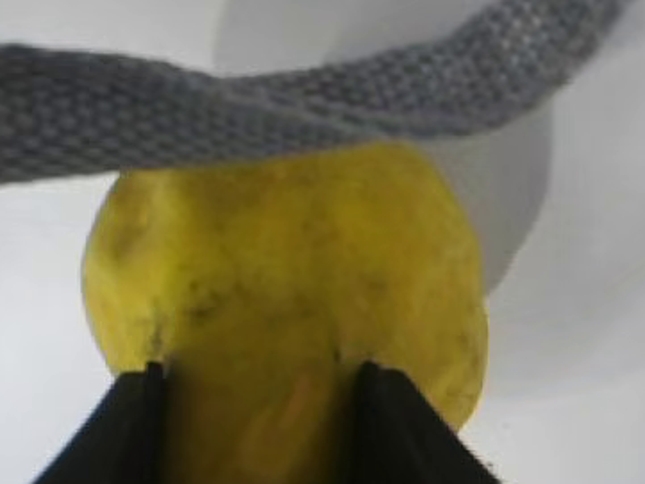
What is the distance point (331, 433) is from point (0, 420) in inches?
6.18

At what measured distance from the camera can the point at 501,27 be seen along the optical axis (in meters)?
0.166

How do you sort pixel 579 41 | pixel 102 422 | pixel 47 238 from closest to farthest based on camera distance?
pixel 102 422 < pixel 579 41 < pixel 47 238

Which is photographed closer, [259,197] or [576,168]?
[259,197]

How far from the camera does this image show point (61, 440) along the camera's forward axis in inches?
9.12

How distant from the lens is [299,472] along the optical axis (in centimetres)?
10.4

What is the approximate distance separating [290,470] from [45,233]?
0.428 feet

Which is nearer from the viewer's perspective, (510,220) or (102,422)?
(102,422)

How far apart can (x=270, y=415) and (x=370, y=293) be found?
0.024m

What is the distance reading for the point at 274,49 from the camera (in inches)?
7.27

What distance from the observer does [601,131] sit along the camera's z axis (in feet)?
0.569

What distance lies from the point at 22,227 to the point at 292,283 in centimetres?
12.4

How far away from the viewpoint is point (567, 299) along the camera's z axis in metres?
0.185

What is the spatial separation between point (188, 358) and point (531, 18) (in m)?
0.093

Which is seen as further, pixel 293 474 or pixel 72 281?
pixel 72 281

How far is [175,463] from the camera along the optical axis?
0.341 feet

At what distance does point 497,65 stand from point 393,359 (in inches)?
2.71

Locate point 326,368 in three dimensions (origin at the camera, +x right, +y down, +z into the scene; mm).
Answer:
(0, 16, 110)

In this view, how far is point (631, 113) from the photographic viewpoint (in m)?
0.171

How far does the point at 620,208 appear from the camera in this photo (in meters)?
0.177

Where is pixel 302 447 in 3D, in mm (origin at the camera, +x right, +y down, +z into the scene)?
(-2, 25, 105)

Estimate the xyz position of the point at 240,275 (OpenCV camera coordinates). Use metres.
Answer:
(-0.011, 0.004, 0.113)

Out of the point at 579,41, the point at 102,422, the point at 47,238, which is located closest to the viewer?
the point at 102,422
